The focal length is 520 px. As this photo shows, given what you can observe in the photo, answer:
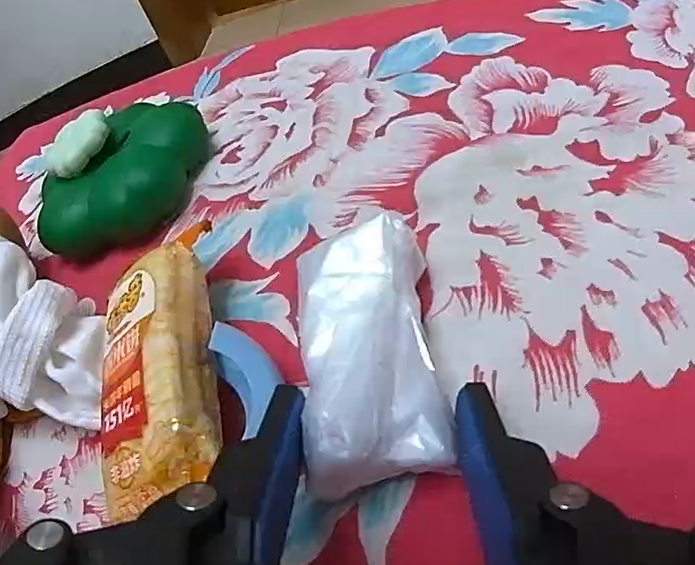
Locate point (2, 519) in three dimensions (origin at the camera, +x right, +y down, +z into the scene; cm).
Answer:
(-13.0, 8.9, 15.0)

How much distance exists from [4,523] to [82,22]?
6.239 feet

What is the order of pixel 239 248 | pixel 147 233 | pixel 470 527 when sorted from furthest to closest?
pixel 147 233 > pixel 239 248 > pixel 470 527

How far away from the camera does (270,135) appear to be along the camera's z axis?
233mm

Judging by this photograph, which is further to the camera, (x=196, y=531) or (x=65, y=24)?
(x=65, y=24)

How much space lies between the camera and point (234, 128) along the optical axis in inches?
9.74

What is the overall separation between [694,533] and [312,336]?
9.6cm

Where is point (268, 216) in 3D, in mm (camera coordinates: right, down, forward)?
(-30, -25, 198)

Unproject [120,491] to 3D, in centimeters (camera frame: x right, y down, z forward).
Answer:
(-6.1, 5.6, 12.3)

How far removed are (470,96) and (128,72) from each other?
1.88 meters

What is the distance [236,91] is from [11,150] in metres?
0.24

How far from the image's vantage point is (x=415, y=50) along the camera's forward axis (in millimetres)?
244

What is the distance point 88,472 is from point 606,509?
0.15 metres

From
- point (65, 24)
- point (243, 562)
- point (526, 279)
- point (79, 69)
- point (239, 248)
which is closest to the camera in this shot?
point (243, 562)

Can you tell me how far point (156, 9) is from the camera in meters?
1.54

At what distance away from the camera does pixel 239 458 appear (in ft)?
0.31

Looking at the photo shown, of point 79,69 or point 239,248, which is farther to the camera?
point 79,69

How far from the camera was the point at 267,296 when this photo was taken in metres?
0.17

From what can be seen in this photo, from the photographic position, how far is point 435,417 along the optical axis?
116 mm

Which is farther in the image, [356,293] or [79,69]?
[79,69]

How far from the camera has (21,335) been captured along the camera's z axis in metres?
0.15

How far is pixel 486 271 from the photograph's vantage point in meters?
0.15

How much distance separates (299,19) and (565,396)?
177.8 cm
